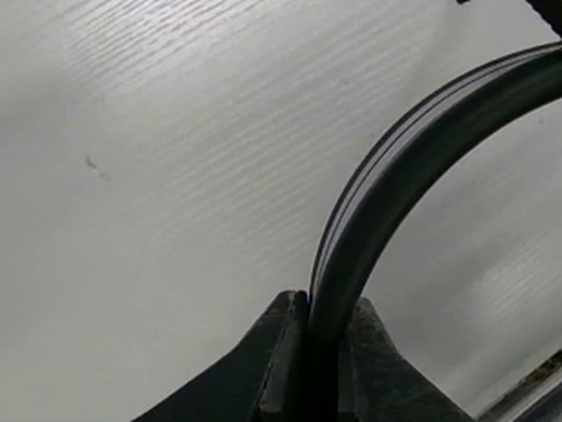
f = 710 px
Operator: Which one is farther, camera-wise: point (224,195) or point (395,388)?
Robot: point (224,195)
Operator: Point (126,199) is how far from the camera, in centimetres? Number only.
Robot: 31.5
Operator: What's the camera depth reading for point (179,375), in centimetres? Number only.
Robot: 31.4
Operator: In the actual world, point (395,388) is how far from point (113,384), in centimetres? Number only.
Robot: 24.0
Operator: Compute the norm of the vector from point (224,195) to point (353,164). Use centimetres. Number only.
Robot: 6.1
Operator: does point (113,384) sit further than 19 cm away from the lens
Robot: yes
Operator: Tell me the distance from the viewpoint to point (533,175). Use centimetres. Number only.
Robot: 34.3
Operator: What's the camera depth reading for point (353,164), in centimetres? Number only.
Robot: 32.9
